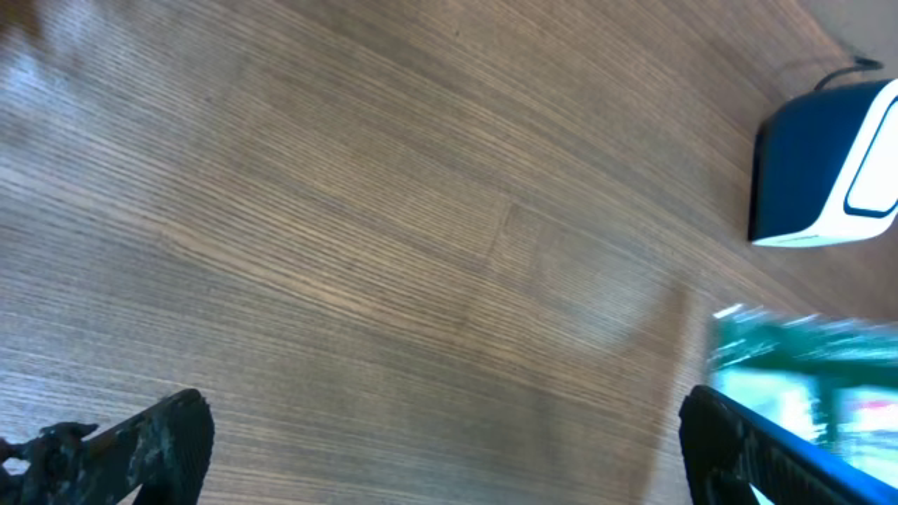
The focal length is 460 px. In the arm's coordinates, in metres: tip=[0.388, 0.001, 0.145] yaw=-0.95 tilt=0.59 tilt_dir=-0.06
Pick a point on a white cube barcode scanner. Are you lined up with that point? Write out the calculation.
White cube barcode scanner: at (824, 180)
Spot straight below the gripper: (330, 314)
Gap right in the image: about 0.327 m
Gap up in the image: about 0.087 m
Image right, in the arm's axes = (cos(yaw), sin(yaw)) = (cos(-0.95), sin(-0.95)) = (0.582, -0.813)
Image up, in the arm's axes = (-sin(yaw), cos(yaw)) = (0.813, 0.582)
Move = gap right * image right + gap up * image up = 0.327 * (0.582, -0.813) + 0.087 * (0.813, 0.582) = (0.261, -0.215) m
Goal = tip + move = (0.388, 0.001) + (0.261, -0.215) = (0.649, -0.214) m
Distance to move = sqrt(0.261^2 + (-0.215)^2) = 0.338 m
Lined up (within 0.02 m)? 0.338 >= 0.02, so no
